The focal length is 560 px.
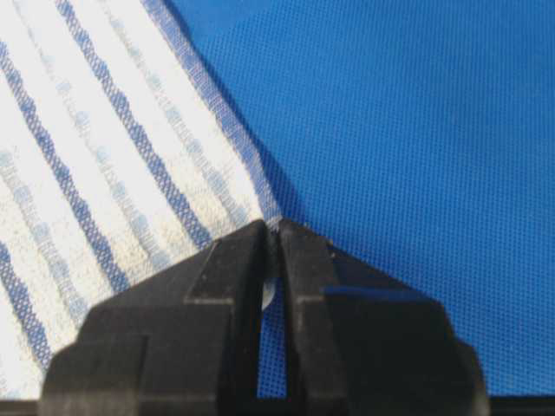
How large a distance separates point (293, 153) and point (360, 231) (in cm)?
3.1

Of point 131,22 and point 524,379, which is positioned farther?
point 131,22

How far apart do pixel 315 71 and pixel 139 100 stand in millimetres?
58

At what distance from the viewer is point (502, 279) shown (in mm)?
160

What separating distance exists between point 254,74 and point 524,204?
91mm

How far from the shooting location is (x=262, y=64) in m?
0.181

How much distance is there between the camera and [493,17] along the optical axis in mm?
186

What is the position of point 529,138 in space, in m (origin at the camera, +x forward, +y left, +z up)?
(0.173, -0.078, 0.024)

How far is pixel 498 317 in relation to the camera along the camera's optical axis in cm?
15.7

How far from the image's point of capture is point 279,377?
0.168 metres

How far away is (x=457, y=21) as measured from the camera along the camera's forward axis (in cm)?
18.5

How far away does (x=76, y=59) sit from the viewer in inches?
7.42

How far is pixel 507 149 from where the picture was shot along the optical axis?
17.2 cm

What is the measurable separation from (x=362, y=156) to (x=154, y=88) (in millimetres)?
71

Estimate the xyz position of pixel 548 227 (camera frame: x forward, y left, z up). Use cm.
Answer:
(16.4, -8.0, -0.3)

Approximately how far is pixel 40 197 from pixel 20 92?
0.037 m

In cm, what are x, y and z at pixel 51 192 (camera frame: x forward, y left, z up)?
(17.9, 7.1, 0.8)

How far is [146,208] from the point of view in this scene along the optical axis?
0.577 ft

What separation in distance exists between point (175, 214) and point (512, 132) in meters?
0.107
